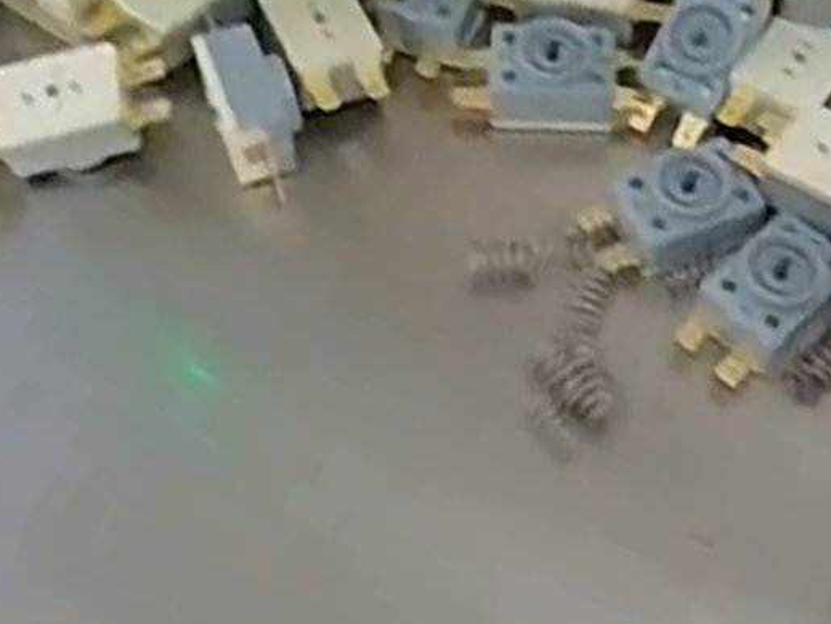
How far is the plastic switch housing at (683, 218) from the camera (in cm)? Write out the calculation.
Opposite edges: (605, 210), (768, 210)
Actual size ≈ 4.6 cm
Apparent size = 768 - 605 = 163 px
Focal length ≈ 1250 px
Distance from the camera = focal length * actual size / apparent size = 1250 * 4.6 / 163 = 35.3 cm
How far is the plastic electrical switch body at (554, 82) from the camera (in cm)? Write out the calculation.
Opposite edges: (452, 99), (655, 105)
Actual size ≈ 6.1 cm
Apparent size = sqrt((655 - 452)^2 + (105 - 99)^2) = 203 px
Distance from the camera = focal length * actual size / apparent size = 1250 * 6.1 / 203 = 37.6 cm
